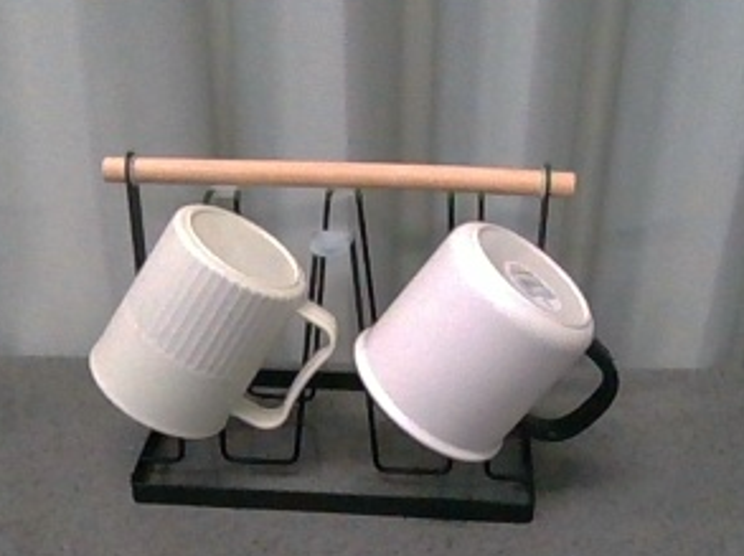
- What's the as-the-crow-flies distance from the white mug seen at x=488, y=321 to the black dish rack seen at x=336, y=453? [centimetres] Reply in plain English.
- Straight-line distance, the white mug seen at x=488, y=321 to the black dish rack seen at x=336, y=453: 17.4 centimeters.
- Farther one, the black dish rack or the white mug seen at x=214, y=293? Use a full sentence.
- Of the black dish rack and the white mug seen at x=214, y=293, the one sitting further away is the black dish rack.
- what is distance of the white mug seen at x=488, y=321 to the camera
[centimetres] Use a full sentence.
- From the lens, the white mug seen at x=488, y=321 is about 46.5 centimeters away.
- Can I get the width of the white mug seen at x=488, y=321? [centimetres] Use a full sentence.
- The white mug seen at x=488, y=321 is approximately 11.0 centimeters in width.
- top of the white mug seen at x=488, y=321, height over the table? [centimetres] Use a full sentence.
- Measured up from the table, the highest point of the white mug seen at x=488, y=321 is at 16.2 centimeters.
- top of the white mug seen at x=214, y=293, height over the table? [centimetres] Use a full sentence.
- Measured up from the table, the highest point of the white mug seen at x=214, y=293 is at 16.1 centimeters.
